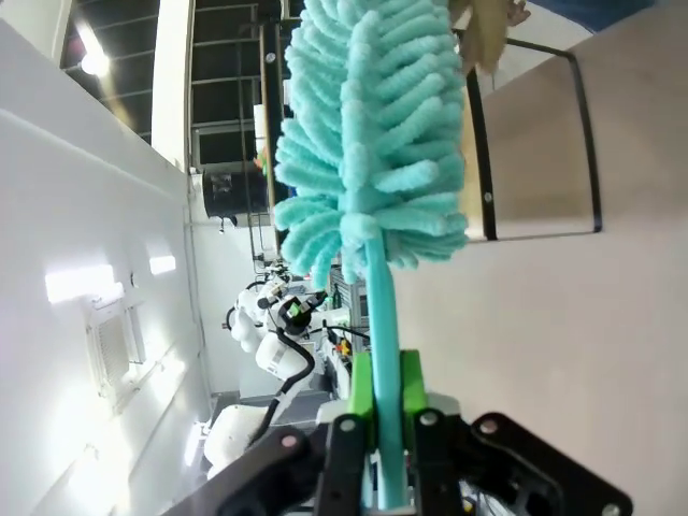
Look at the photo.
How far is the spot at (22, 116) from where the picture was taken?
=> 162.1 cm
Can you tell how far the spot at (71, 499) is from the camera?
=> 167.3 cm
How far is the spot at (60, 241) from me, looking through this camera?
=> 217.1 cm
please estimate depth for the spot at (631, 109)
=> 28.0 cm
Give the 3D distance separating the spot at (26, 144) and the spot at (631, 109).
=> 263.1 cm
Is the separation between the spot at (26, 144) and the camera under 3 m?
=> yep
